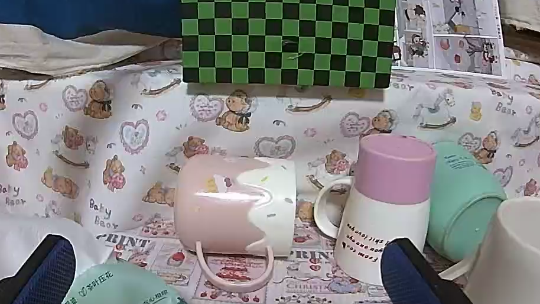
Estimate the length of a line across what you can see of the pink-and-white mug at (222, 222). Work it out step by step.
Physical span ≈ 9.1 cm
Edges: (174, 220), (294, 227)
Apparent span = √((294 - 174)² + (227 - 220)²) = 120 px
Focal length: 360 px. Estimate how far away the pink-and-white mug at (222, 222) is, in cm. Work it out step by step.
Distance from the camera = focal length · physical span / apparent span = 360 · 9.1 / 120 = 27.3 cm
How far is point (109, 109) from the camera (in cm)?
33.0
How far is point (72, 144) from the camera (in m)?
0.344
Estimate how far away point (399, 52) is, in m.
0.381
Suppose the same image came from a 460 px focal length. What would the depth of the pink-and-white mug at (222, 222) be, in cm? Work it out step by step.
Distance from the camera = focal length · physical span / apparent span = 460 · 9.1 / 120 = 34.9 cm
